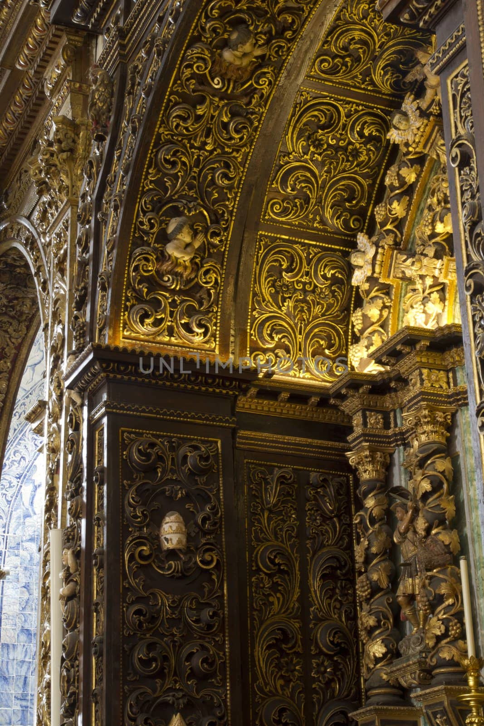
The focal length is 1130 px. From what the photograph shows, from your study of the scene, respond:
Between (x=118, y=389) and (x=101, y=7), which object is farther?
(x=101, y=7)

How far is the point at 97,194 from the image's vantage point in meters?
6.88

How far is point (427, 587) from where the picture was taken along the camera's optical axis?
568cm

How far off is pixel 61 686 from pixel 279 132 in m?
3.38

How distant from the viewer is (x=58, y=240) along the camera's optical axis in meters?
7.72

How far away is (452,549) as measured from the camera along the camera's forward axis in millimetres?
5668

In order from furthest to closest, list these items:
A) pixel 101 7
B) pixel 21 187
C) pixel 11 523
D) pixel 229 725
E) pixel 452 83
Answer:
pixel 11 523 > pixel 21 187 > pixel 101 7 > pixel 229 725 > pixel 452 83

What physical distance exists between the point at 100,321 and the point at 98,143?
126cm

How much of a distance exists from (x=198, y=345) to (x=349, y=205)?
4.43 ft

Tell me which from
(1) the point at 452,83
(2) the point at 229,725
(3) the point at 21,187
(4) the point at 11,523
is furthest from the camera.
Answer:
(4) the point at 11,523

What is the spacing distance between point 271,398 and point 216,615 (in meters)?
1.41

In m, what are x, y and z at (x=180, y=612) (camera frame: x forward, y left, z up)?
(5.97, 0.32, -1.31)

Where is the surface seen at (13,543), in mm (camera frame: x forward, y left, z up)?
(12547, 2525, -2000)

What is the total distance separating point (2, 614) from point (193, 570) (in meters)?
6.79

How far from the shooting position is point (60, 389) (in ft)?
23.6

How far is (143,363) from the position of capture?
6.31 m

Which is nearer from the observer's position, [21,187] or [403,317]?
[403,317]

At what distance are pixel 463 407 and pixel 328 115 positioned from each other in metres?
2.00

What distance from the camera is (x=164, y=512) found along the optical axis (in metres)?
6.15

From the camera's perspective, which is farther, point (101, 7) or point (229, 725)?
point (101, 7)

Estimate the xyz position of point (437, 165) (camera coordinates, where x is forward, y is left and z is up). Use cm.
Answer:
(656, -113, 114)

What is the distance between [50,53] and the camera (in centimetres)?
827

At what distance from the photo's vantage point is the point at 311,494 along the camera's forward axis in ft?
22.0
